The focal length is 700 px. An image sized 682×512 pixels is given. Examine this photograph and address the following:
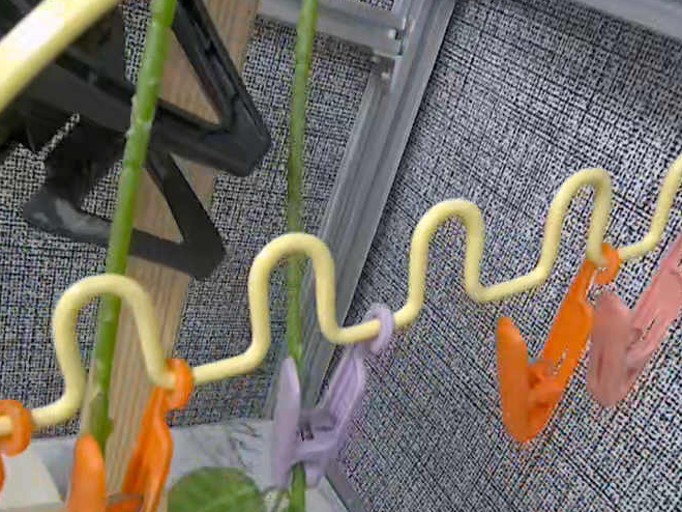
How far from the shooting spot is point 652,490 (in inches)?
18.13

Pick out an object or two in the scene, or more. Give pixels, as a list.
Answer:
- purple clip (316,419)

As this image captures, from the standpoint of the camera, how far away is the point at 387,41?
63.7 cm

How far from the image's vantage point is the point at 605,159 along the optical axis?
0.521 meters

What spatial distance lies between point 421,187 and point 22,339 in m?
0.389

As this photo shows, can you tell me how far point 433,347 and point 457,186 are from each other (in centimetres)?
13.8

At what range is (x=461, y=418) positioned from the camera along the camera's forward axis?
60.7 centimetres

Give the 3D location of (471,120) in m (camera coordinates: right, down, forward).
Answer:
(0.113, -0.104, 0.627)

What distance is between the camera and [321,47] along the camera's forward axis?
632 mm

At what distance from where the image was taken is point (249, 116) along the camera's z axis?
210 mm

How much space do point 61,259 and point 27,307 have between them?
0.051 m

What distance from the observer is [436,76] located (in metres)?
0.666

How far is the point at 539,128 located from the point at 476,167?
6.6 cm

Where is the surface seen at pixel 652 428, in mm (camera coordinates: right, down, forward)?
(214, 112, 468)

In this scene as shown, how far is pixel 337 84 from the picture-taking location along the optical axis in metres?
0.653
